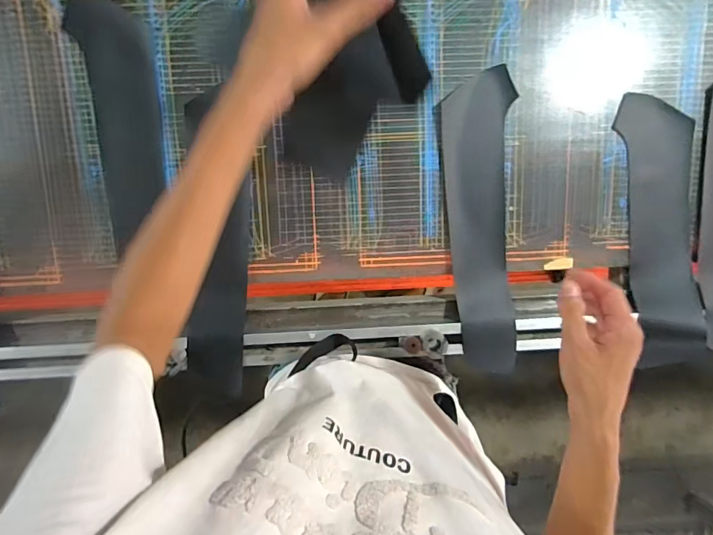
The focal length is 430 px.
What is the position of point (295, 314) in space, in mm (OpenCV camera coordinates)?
(-97, 74, 679)

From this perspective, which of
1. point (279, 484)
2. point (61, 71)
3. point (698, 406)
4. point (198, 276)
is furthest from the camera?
point (698, 406)

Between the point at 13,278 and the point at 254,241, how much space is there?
35.7 cm

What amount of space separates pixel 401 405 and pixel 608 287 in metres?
0.249

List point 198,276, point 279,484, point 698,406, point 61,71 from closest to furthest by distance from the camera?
point 279,484, point 198,276, point 61,71, point 698,406

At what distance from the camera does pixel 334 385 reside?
0.492 m

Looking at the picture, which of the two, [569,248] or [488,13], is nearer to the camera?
[488,13]

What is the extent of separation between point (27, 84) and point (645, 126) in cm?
89.0

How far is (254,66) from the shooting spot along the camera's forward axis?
0.326m

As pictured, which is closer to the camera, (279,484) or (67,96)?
(279,484)

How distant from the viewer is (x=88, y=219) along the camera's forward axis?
0.620 metres

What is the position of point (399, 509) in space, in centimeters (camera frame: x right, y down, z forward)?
(3.4, 19.7, 35.6)

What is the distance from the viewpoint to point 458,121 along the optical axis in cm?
63.4

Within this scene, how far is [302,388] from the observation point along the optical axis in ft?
1.607

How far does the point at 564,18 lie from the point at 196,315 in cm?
68.5

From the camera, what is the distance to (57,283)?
63.0 cm

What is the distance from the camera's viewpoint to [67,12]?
0.581 m

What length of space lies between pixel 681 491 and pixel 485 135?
1.790 m

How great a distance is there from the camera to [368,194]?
650 mm

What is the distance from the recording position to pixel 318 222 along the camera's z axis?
25.65 inches

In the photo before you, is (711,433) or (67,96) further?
(711,433)

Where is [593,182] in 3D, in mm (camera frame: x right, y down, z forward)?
(359, -129, 672)

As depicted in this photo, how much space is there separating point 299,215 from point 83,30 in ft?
1.289
